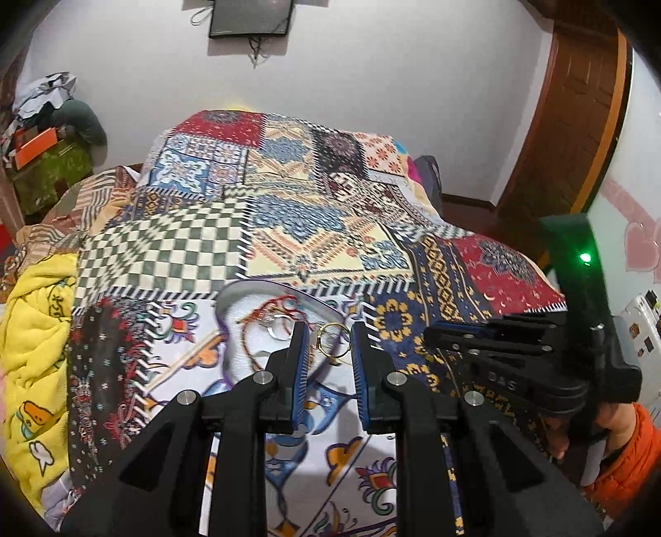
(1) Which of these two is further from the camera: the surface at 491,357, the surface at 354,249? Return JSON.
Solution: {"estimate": "surface at 354,249"}
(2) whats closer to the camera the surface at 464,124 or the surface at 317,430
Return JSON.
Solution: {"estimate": "surface at 317,430"}
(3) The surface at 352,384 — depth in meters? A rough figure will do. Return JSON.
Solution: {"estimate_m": 0.18}
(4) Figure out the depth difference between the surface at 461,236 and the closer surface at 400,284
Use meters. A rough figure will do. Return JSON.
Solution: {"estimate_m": 0.16}
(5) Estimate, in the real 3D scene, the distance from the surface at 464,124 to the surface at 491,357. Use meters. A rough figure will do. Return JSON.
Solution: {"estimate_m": 1.85}
